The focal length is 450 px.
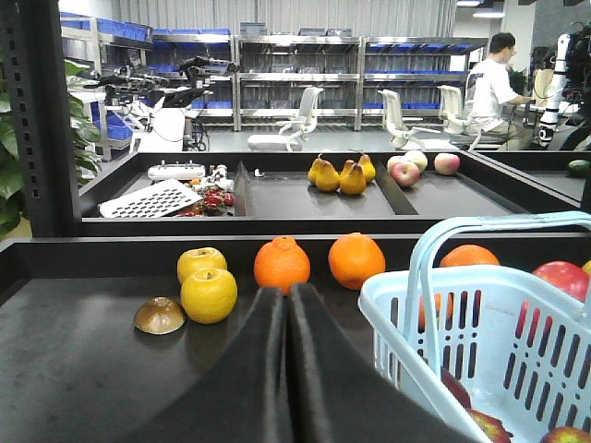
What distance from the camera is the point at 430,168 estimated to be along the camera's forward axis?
1.61 metres

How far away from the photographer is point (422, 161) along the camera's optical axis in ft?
4.97

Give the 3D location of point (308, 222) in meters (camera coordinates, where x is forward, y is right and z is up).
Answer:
(0.918, 0.050, -0.043)

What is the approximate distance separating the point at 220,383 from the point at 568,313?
46.2cm

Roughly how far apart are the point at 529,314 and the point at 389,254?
0.36m

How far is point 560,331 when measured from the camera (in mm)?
444

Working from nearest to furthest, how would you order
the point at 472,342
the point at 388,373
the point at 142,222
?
the point at 388,373 → the point at 472,342 → the point at 142,222

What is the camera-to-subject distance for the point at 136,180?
1.44m

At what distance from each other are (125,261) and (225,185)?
535 millimetres

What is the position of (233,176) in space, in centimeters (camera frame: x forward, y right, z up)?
(150.4, -16.7, 8.1)

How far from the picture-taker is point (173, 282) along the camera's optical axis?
0.80 meters

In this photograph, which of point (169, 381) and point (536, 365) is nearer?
point (536, 365)

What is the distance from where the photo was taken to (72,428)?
0.47 metres

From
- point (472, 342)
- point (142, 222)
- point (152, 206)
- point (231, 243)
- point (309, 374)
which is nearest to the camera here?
point (309, 374)

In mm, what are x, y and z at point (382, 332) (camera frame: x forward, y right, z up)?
(398, 85, -114)

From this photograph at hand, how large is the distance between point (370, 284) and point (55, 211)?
61.5 centimetres

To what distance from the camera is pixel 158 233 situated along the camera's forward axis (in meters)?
0.91

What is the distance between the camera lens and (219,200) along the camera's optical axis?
118.0cm

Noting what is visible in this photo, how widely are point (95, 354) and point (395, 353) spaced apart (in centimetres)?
40.2

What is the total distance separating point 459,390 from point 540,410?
100mm

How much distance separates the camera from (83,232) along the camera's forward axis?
0.89 m

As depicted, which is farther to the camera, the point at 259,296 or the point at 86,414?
the point at 86,414

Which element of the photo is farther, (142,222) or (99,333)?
(142,222)
